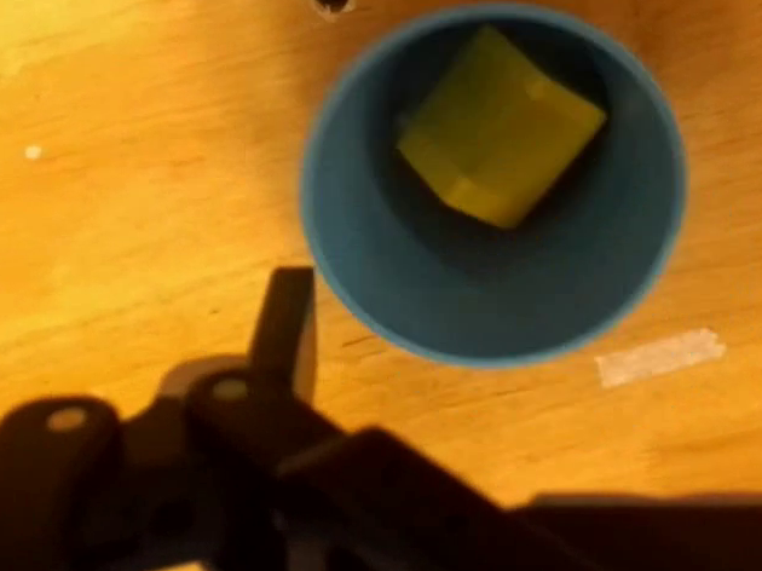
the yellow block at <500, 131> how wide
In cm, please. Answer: 3.9 cm
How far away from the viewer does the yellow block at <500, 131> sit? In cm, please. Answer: 22.4 cm
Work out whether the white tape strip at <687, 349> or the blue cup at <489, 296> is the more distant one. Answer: the white tape strip
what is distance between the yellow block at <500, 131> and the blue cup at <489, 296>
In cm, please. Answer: 4.2 cm
